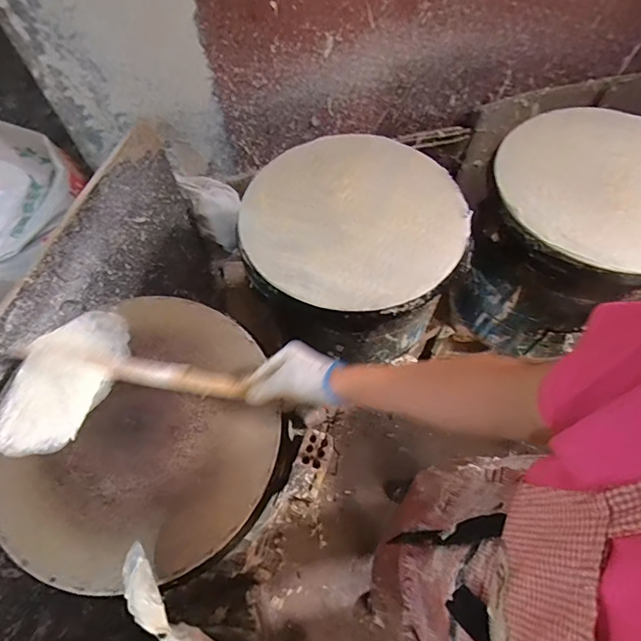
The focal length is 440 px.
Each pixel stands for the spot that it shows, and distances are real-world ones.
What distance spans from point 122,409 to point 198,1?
61.8 cm

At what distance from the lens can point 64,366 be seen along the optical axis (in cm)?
56.5

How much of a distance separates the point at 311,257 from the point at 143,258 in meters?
0.40

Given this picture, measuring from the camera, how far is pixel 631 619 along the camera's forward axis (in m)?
0.21

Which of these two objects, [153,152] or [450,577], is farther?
[153,152]

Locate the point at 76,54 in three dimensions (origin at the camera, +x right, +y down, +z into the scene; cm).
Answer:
(-39.1, -42.7, 71.0)

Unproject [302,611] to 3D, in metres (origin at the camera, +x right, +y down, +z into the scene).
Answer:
(-0.043, 0.691, 1.041)

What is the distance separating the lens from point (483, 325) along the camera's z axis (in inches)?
36.45

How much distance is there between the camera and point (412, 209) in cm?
69.7

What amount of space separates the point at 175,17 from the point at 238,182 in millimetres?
358

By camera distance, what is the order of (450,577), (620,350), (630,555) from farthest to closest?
(450,577) > (620,350) > (630,555)

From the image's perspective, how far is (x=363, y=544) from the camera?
3.687ft

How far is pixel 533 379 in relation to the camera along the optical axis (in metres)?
0.41

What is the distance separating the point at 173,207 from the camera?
0.94 metres

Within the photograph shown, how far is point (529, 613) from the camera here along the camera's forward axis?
279mm

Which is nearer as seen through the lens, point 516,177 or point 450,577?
point 450,577

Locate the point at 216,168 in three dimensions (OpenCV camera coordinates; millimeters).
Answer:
(-232, -337, 980)

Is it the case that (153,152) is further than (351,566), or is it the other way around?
(351,566)

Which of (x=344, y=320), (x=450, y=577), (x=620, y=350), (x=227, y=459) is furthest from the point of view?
(x=344, y=320)

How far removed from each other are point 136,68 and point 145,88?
37 mm

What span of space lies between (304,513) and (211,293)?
2.025ft

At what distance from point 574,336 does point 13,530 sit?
88.5cm

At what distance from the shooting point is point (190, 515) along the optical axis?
51.1 cm
